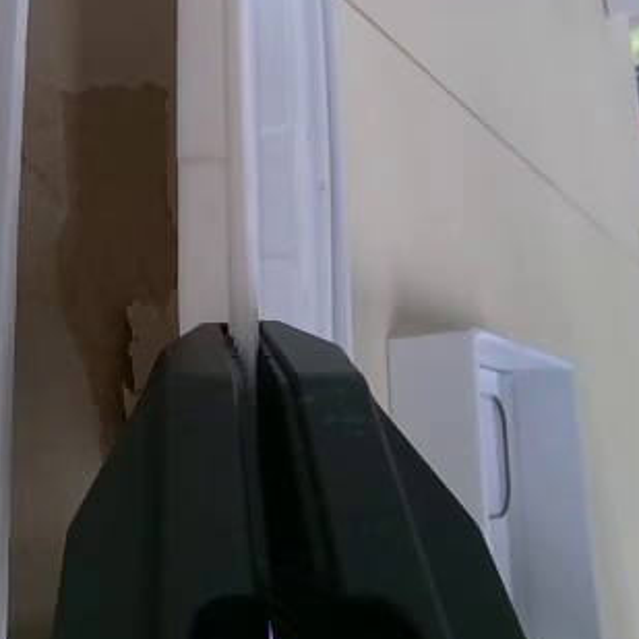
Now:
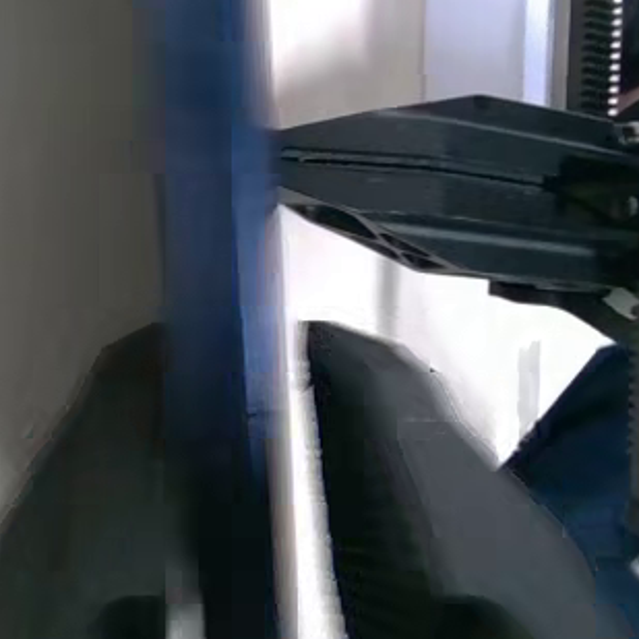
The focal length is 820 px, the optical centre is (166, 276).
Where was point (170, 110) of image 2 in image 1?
moved
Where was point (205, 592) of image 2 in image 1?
moved
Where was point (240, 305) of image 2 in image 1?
moved
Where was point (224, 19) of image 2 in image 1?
moved
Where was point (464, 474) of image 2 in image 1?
on the gripper
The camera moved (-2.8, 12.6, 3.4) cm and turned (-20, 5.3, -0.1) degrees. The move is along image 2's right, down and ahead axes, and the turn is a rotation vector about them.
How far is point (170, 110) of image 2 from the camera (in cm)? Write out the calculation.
In image 1: it moved, so can't triangulate
Estimated depth: about 7.7 cm
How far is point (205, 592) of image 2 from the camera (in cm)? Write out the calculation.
In image 1: it moved, so can't triangulate
Estimated depth: about 8.0 cm
